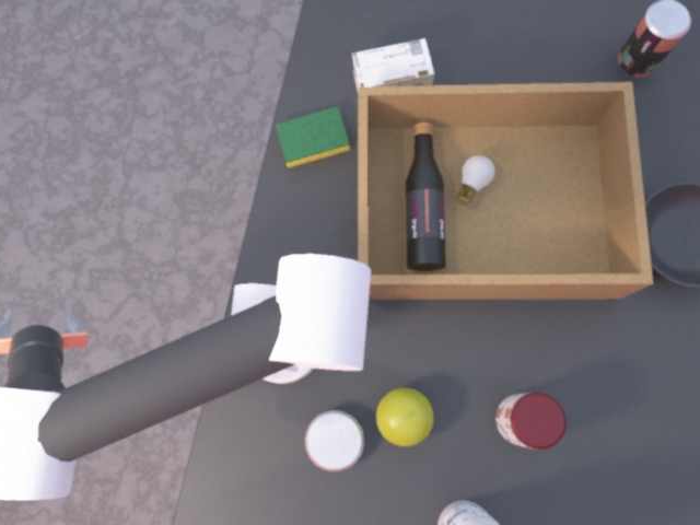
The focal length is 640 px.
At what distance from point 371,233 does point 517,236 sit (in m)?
0.231

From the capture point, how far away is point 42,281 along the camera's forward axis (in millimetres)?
1959

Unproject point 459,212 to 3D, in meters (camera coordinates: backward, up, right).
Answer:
(-1.031, 0.080, 0.176)

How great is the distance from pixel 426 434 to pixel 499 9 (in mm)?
726

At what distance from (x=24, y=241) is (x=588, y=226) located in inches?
66.69

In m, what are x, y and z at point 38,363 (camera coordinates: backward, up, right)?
(-0.740, -0.116, -0.358)

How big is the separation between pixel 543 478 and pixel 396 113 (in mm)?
592

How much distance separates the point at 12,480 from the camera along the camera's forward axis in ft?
2.024

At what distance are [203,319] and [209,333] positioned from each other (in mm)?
1315

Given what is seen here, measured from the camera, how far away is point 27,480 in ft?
2.041

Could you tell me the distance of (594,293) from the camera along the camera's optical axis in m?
0.951

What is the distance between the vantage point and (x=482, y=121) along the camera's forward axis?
104.3cm

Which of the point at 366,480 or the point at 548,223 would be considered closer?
the point at 366,480

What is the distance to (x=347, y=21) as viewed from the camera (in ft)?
3.674

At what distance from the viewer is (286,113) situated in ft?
3.561

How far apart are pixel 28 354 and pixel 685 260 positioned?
0.933 m

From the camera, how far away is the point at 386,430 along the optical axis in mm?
902

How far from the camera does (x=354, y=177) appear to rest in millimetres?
1055

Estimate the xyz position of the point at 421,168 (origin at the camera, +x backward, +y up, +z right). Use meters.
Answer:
(-0.992, 0.144, 0.110)
